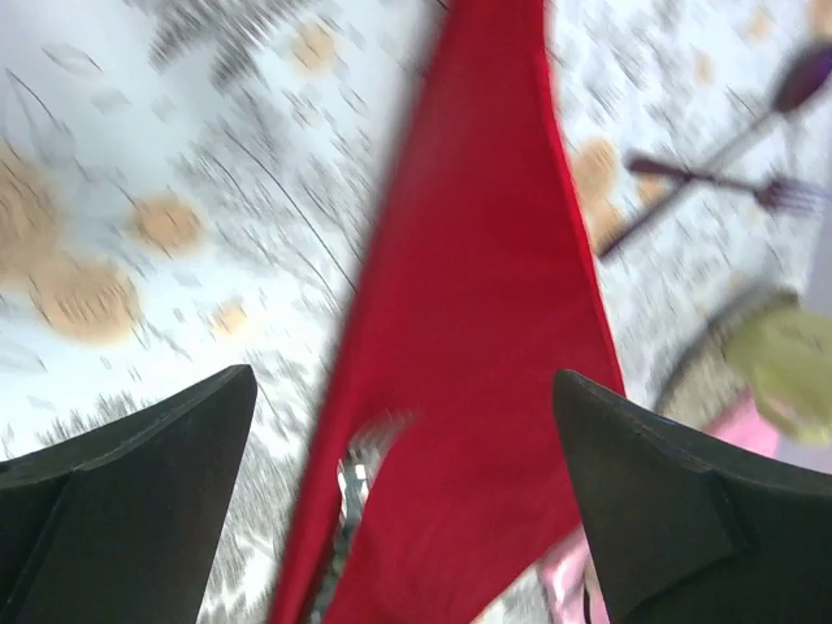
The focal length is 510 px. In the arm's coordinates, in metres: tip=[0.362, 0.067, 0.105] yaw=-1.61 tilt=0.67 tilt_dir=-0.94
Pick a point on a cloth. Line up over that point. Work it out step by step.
Cloth: at (477, 302)
Going straight down, the gripper lands at: (296, 279)
Error right in the image ≈ 0.095 m
Error up in the image ≈ -0.032 m
Image right, in the arm's axes = (cos(yaw), sin(yaw)) = (cos(-1.61), sin(-1.61)) = (-0.039, -0.999)
Image up, in the arm's axes = (-sin(yaw), cos(yaw)) = (0.999, -0.039)
Move = error right * image right + error up * image up = 0.095 * (-0.039, -0.999) + (-0.032) * (0.999, -0.039) = (-0.036, -0.094) m
New position = tip + move = (0.362, 0.067) + (-0.036, -0.094) = (0.326, -0.027) m
Distance to move = sqrt((-0.036)^2 + (-0.094)^2) = 0.101 m
Already lined up (within 0.02 m)? 0.101 >= 0.02, so no
